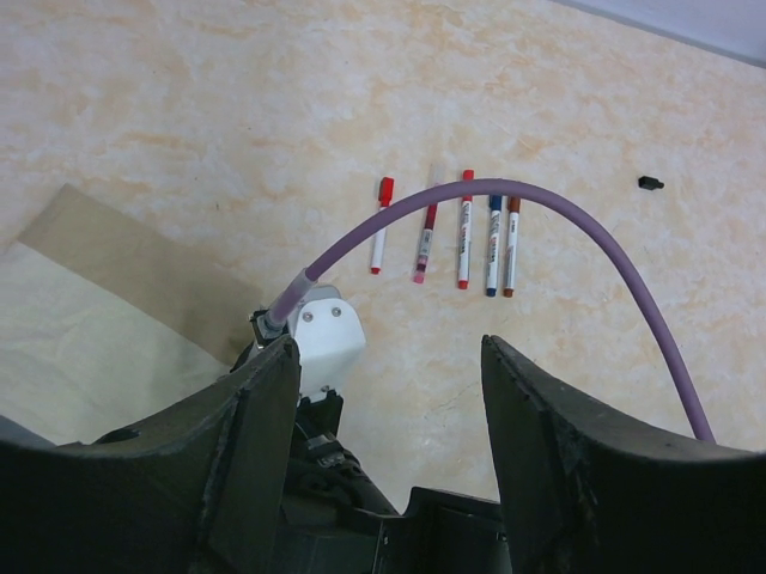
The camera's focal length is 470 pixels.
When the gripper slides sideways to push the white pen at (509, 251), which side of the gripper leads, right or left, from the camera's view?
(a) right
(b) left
a
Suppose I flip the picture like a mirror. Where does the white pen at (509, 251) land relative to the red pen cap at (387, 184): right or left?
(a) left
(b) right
a
